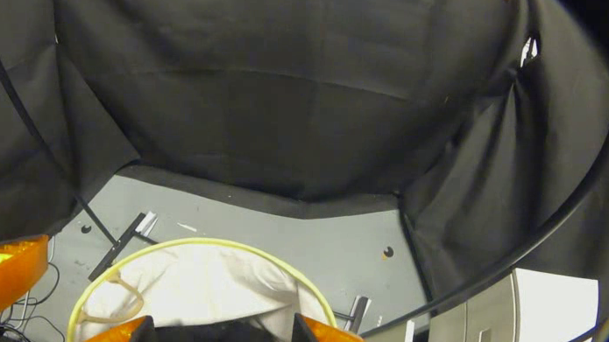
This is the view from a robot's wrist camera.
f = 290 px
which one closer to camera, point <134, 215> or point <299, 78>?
Point <299, 78> is closer.
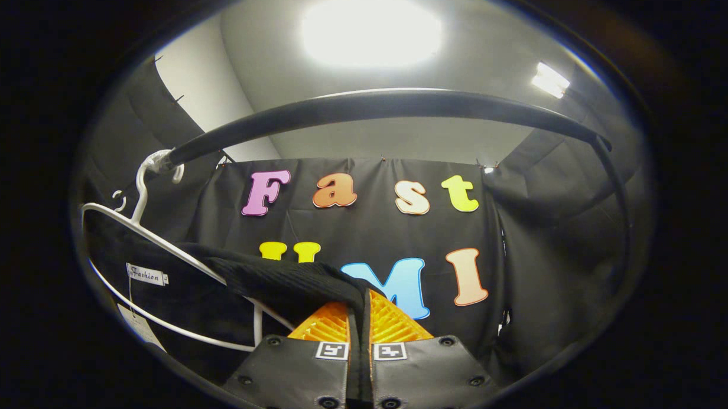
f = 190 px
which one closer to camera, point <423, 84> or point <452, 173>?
Point <452, 173> is closer.
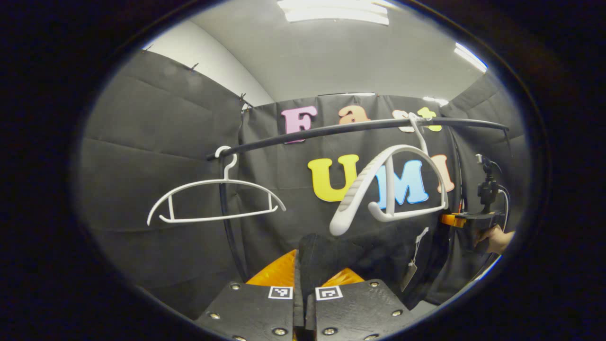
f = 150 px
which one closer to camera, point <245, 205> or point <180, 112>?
Point <180, 112> is closer.
